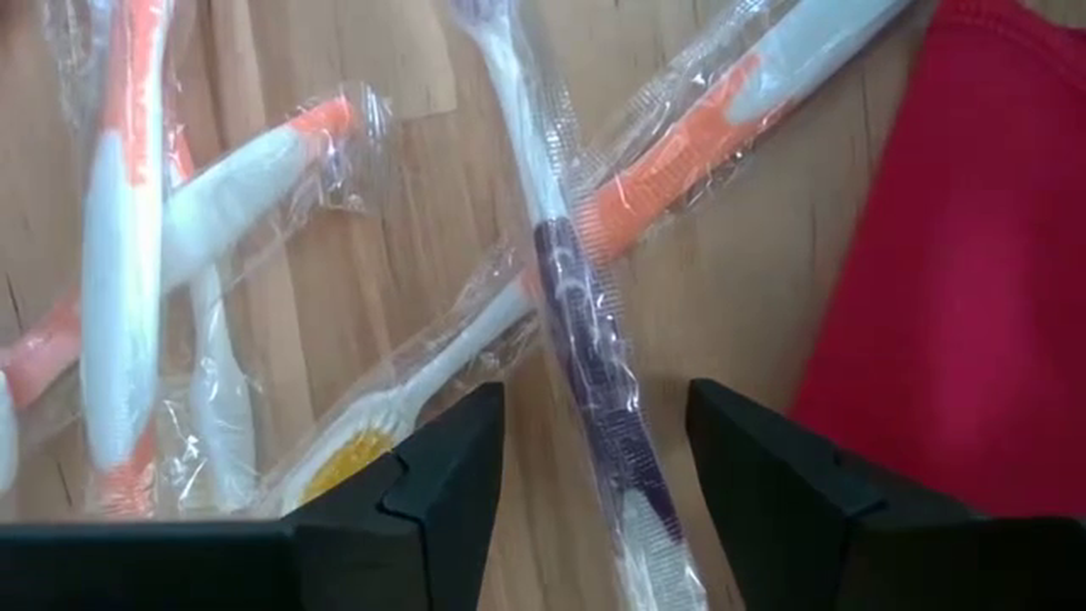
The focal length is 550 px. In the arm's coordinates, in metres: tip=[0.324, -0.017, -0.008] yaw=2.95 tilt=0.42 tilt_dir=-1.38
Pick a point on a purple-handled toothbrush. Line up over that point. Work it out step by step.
Purple-handled toothbrush: at (586, 364)
Where the gripper would land: (606, 398)
Offset right in the image: about -0.003 m
Offset up in the image: about 0.008 m
Image right, in the arm's axes = (cos(yaw), sin(yaw)) = (cos(2.95), sin(2.95)) = (-0.982, 0.190)
Image up, in the arm's axes = (-sin(yaw), cos(yaw)) = (-0.190, -0.982)
Move = offset right * image right + offset up * image up = -0.003 * (-0.982, 0.190) + 0.008 * (-0.190, -0.982) = (0.001, -0.008) m
Goal = tip + move = (0.324, -0.017) + (0.001, -0.008) = (0.325, -0.025) m
Distance to move = sqrt(0.001^2 + (-0.008)^2) = 0.008 m
Lined up before the move (within 0.02 m)? 0.008 < 0.02, so yes
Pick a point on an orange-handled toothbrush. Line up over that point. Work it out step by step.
Orange-handled toothbrush: at (713, 126)
Where the gripper would land: (606, 398)
Offset right in the image: about 0.021 m
Offset up in the image: about 0.051 m
Image right, in the arm's axes = (cos(yaw), sin(yaw)) = (cos(2.95), sin(2.95)) = (-0.982, 0.190)
Image up, in the arm's axes = (-sin(yaw), cos(yaw)) = (-0.190, -0.982)
Move = offset right * image right + offset up * image up = 0.021 * (-0.982, 0.190) + 0.051 * (-0.190, -0.982) = (-0.030, -0.046) m
Goal = tip + move = (0.324, -0.017) + (-0.030, -0.046) = (0.294, -0.063) m
Distance to move = sqrt((-0.030)^2 + (-0.046)^2) = 0.055 m
Lined up before the move (within 0.02 m)? 0.055 >= 0.02, so no
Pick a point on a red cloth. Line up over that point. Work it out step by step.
Red cloth: at (976, 255)
Where the gripper would land: (606, 398)
Offset right in the image: about 0.062 m
Offset up in the image: about 0.026 m
Image right, in the arm's axes = (cos(yaw), sin(yaw)) = (cos(2.95), sin(2.95)) = (-0.982, 0.190)
Image up, in the arm's axes = (-sin(yaw), cos(yaw)) = (-0.190, -0.982)
Move = offset right * image right + offset up * image up = 0.062 * (-0.982, 0.190) + 0.026 * (-0.190, -0.982) = (-0.066, -0.014) m
Goal = tip + move = (0.324, -0.017) + (-0.066, -0.014) = (0.258, -0.031) m
Distance to move = sqrt((-0.066)^2 + (-0.014)^2) = 0.067 m
Lined up before the move (within 0.02 m)? 0.067 >= 0.02, so no
